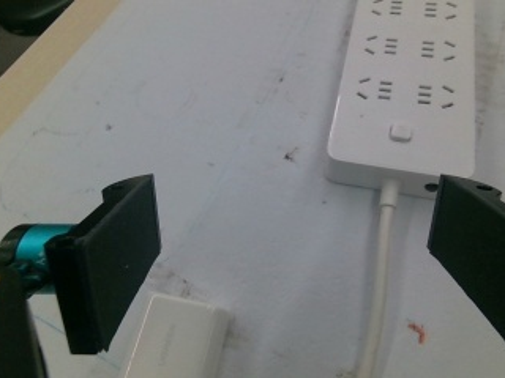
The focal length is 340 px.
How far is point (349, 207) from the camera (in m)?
0.228
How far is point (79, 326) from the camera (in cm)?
7.1
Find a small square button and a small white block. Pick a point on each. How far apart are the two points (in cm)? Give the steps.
Small square button: pixel (401, 129), depth ≈ 21.1 cm
Small white block: pixel (175, 337), depth ≈ 18.1 cm
Offset in the image plane ≈ 17.6 cm
Depth offset = 21.1 - 18.1 = 3.0 cm
Total distance = √(offset in the image plane² + depth offset²) = √(17.6² + 3.0²) = 17.9 cm
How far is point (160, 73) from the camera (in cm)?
30.7
